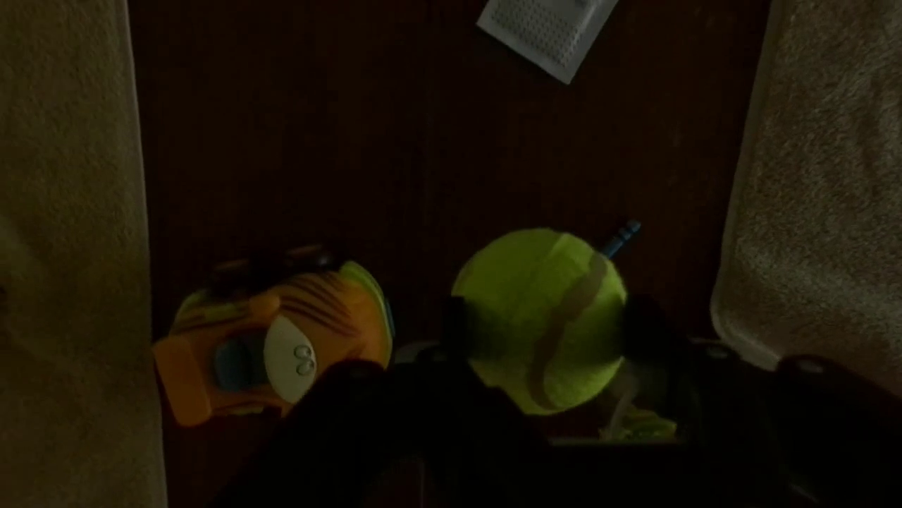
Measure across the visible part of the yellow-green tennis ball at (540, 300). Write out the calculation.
True size ≈ 6.1 cm
Edges: (523, 229), (568, 409)
Size in the image = √((568 − 523)² + (409 − 229)²) = 186 px
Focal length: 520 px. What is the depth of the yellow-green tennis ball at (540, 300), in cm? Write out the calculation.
Distance from the camera = focal length × true size ÷ size in the image = 520 × 6.1 ÷ 186 = 17.1 cm
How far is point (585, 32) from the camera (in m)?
0.301
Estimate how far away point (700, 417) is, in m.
0.096
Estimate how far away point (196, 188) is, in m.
0.307
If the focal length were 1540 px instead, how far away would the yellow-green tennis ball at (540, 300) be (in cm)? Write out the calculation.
Distance from the camera = focal length × true size ÷ size in the image = 1540 × 6.1 ÷ 186 = 50.5 cm
